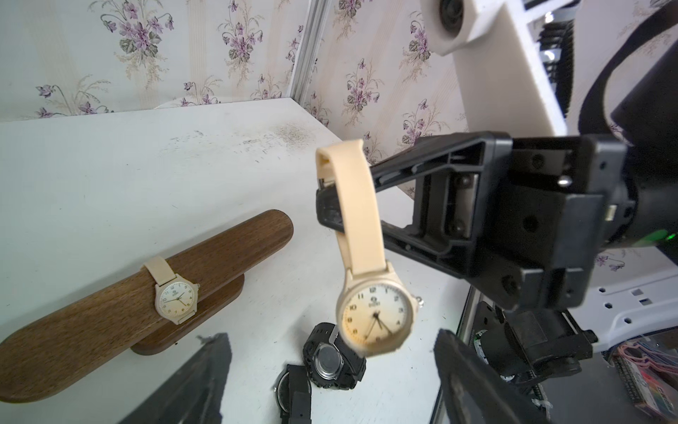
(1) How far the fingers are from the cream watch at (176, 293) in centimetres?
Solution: 18.4 cm.
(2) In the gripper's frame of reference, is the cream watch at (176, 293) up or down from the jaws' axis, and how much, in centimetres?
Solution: 7.1 cm down.
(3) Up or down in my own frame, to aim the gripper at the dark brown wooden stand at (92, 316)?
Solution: Down.
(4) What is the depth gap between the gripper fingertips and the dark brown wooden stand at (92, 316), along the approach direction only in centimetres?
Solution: 6.7 cm.
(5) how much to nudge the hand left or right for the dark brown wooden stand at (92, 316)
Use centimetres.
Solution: 18.8 cm left.
